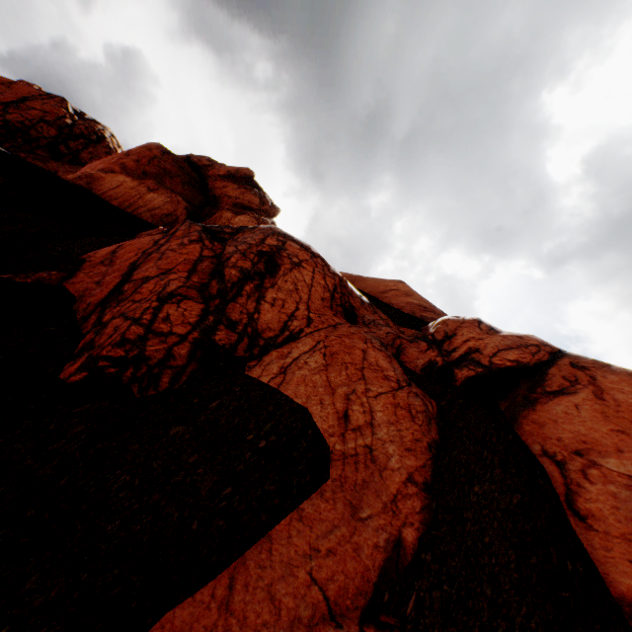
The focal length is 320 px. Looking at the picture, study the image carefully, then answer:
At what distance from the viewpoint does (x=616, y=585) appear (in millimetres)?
3525

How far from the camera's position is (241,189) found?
69.4 feet

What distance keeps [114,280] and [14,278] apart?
6.32 ft

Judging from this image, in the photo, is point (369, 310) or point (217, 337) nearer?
point (217, 337)

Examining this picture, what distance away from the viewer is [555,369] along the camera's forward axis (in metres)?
5.89

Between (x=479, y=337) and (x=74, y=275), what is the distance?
8.52 metres

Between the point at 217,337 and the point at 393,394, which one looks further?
the point at 217,337

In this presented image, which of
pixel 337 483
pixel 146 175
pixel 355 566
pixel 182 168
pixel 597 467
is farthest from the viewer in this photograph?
pixel 182 168

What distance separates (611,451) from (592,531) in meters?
1.20

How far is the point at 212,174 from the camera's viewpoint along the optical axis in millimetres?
21562

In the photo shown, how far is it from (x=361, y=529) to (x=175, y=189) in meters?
21.8

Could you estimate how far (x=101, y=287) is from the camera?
20.1 ft

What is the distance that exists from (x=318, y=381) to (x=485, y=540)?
108 inches

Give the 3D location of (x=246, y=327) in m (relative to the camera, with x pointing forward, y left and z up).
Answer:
(5.40, 1.19, -0.19)

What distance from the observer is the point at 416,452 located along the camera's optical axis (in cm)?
407

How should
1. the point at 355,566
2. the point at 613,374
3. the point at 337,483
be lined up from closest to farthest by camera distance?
the point at 355,566 → the point at 337,483 → the point at 613,374

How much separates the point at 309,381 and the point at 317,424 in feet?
2.43

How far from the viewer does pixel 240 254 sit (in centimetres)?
615

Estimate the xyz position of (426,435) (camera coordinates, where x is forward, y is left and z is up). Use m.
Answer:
(4.32, -1.51, -1.64)

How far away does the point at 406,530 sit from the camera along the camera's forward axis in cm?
336

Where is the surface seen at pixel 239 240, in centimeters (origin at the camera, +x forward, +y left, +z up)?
(697, 169, 167)

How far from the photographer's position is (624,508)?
3.88m
